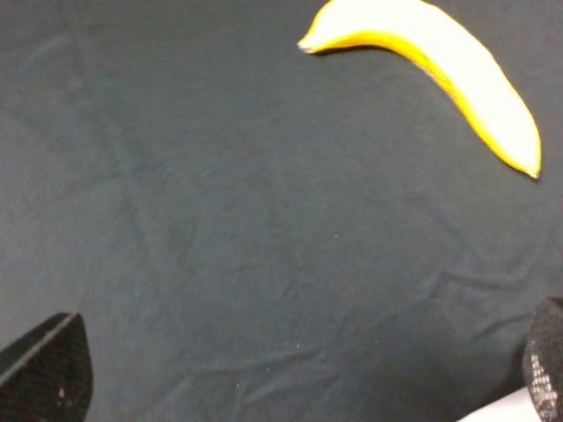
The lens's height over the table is 37 cm.
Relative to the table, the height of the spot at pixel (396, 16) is 3 cm.
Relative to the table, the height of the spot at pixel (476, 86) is 3 cm.
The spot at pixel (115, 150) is 0 cm above the table.
